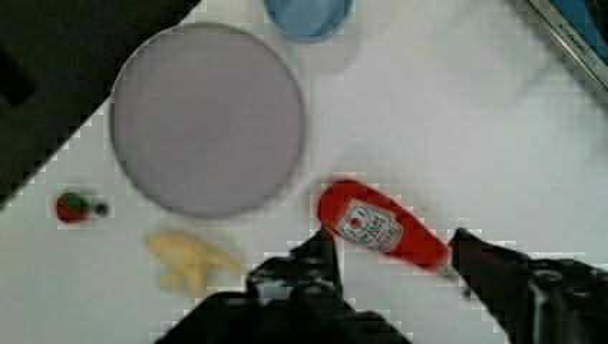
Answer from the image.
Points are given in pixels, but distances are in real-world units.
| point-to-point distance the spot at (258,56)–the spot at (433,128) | 9.8 inches |
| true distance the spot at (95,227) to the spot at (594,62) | 26.3 inches |
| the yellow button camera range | Yellow button not found |
